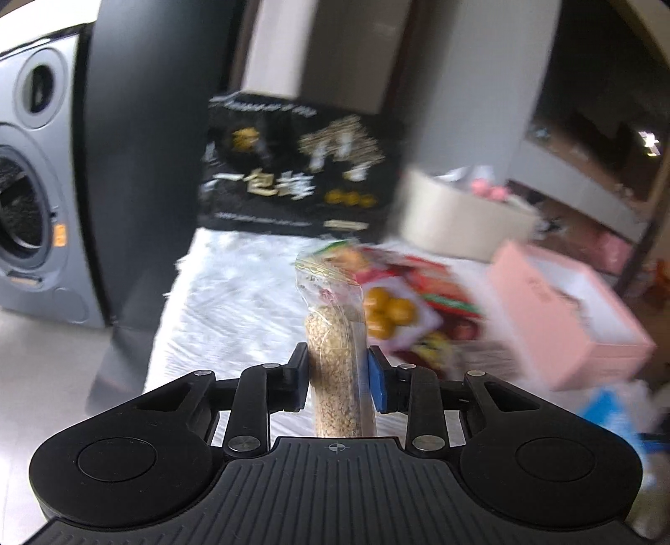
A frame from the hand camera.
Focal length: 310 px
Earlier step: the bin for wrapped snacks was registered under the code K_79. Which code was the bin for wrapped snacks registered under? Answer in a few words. K_79
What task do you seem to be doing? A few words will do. Picking up or moving a wrapped snack bar
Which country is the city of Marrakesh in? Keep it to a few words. Morocco
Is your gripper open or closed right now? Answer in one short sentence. It is closed around a clear-wrapped item, with the fingers held apart by it.
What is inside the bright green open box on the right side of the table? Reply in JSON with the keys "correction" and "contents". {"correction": "The open box on the right is pink, not bright green.", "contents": "not clear from this view"}
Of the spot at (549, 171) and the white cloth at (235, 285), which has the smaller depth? white cloth at (235, 285)
